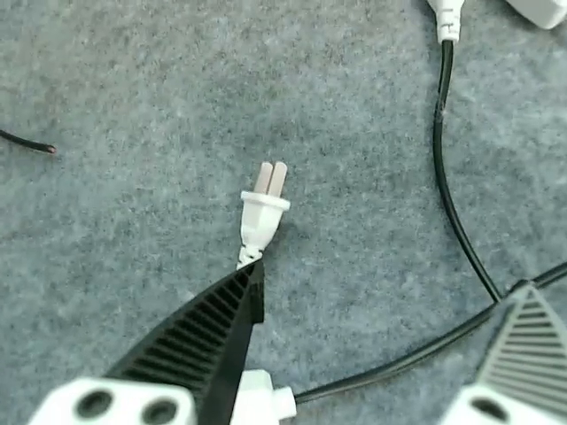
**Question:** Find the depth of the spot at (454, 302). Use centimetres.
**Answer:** 16.7 centimetres

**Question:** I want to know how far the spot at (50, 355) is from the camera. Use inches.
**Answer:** 7.2 inches

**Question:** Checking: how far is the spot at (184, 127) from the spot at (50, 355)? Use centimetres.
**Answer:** 12.2 centimetres

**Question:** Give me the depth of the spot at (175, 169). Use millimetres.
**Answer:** 193 millimetres

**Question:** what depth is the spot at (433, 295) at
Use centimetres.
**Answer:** 16.8 centimetres

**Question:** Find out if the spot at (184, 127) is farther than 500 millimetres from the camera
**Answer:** no

